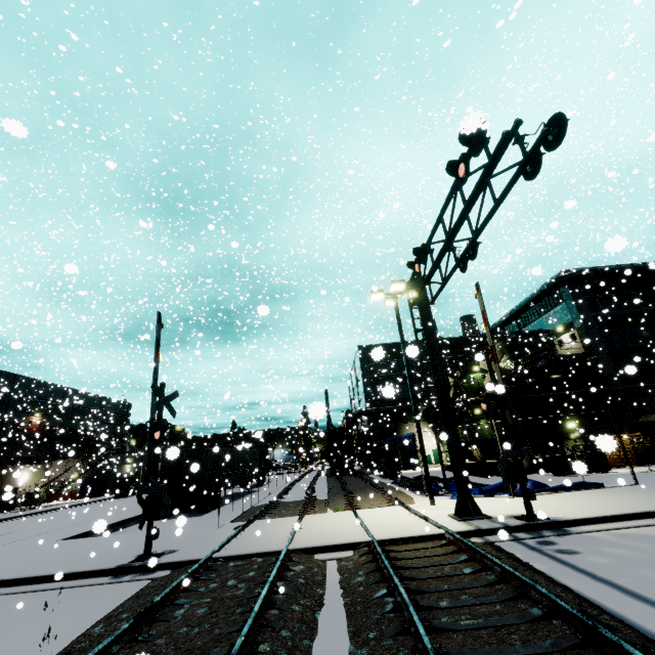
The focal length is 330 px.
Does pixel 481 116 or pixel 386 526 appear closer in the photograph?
pixel 481 116

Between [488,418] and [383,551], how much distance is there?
70.1ft

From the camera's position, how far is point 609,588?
18.5 feet

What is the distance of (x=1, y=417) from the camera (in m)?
37.8

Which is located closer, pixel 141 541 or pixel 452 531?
pixel 452 531

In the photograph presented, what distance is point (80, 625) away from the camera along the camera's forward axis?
6.24 m

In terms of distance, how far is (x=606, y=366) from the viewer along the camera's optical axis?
24.5 m

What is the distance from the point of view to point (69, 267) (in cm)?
504

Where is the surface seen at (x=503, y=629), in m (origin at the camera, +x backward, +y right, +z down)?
(-4.61, 2.47, 4.26)

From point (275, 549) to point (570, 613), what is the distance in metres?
6.98

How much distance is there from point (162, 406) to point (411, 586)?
8.72 m

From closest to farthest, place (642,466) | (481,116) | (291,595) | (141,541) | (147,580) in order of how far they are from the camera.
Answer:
1. (481,116)
2. (291,595)
3. (147,580)
4. (141,541)
5. (642,466)

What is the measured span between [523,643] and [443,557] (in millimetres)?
3713

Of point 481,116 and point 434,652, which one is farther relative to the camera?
point 434,652

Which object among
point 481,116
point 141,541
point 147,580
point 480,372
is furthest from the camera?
point 480,372

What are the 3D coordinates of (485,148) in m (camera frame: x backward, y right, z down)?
(-7.06, 3.41, -3.85)

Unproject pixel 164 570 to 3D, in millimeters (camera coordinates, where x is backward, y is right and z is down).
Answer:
(-8898, -4435, 6604)

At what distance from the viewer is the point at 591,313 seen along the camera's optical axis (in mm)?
26062

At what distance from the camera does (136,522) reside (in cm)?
2016

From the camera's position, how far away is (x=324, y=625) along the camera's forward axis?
5348 mm

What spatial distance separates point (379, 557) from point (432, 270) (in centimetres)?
830

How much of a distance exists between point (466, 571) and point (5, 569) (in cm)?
1319

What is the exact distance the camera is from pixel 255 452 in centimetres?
3412
